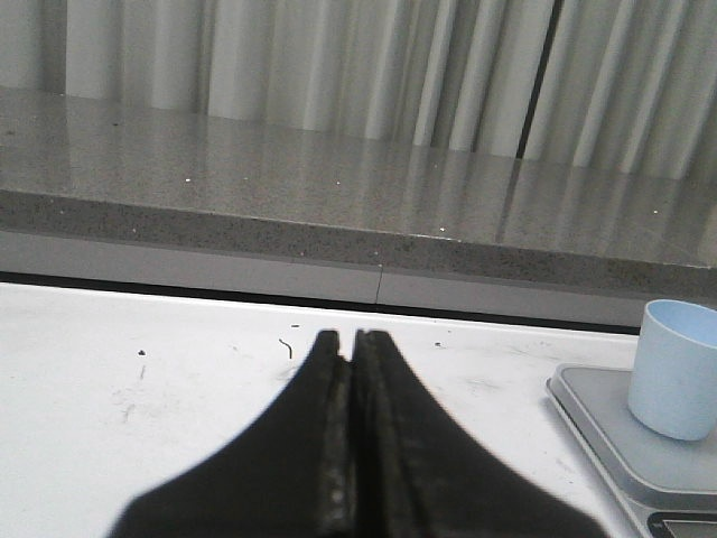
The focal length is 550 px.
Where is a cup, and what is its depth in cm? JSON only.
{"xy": [673, 381], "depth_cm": 38.5}
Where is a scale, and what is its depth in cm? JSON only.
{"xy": [661, 476], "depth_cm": 36.4}
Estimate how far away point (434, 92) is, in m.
1.051
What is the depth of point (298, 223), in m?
0.562
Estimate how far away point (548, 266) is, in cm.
60.7
